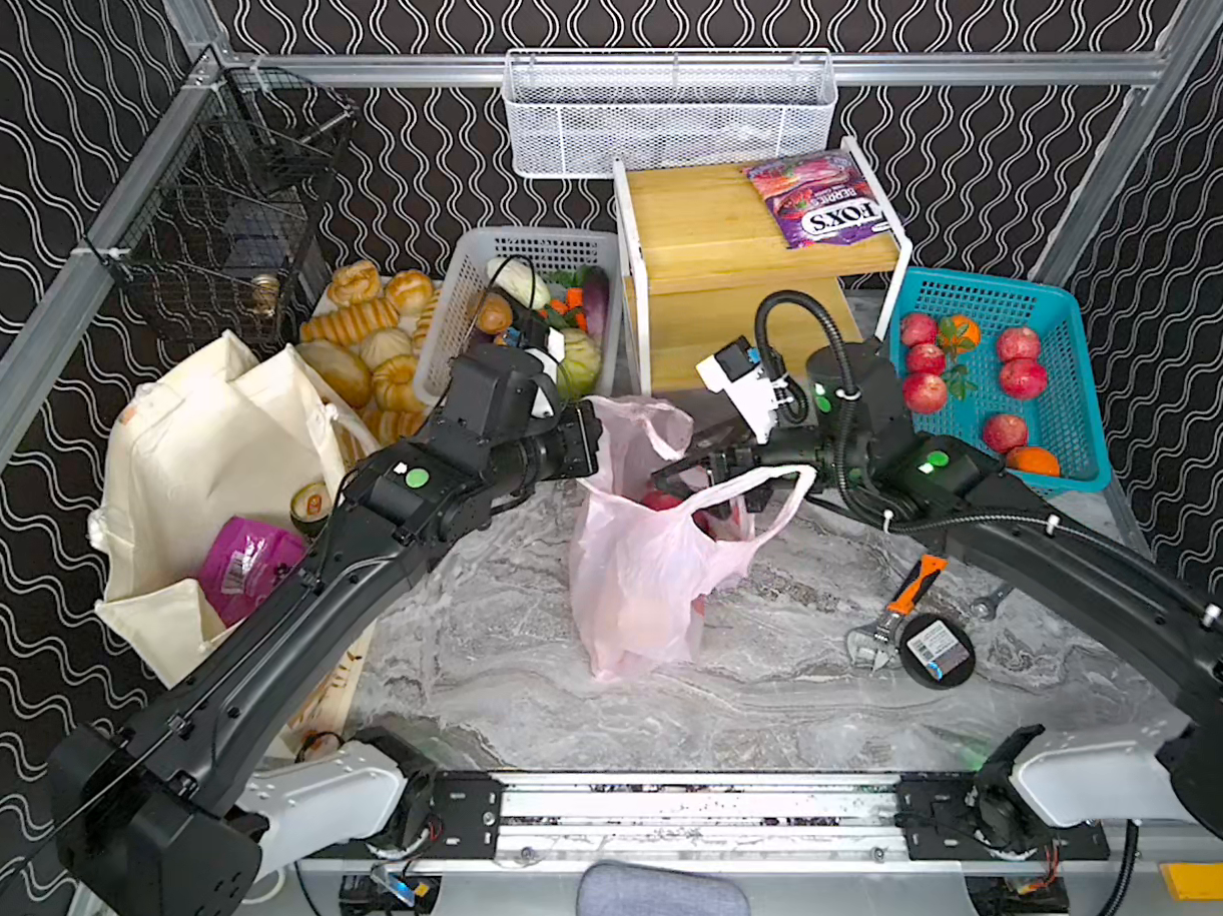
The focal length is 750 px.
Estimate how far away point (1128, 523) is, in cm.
103.4
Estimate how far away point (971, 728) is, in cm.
82.2
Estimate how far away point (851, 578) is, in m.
0.929
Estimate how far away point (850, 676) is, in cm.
85.4
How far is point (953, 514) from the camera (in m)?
0.538
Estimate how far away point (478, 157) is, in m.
1.088
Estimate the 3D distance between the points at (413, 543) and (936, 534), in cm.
37.4
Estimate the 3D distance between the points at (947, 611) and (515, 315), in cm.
71.3
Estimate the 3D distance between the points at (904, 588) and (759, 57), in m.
0.692
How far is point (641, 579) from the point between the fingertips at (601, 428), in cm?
15.5
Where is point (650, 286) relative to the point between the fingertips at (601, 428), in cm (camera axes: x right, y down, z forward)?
5.0, -14.6, 1.1
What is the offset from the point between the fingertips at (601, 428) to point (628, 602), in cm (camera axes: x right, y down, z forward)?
2.9, 16.1, -5.1
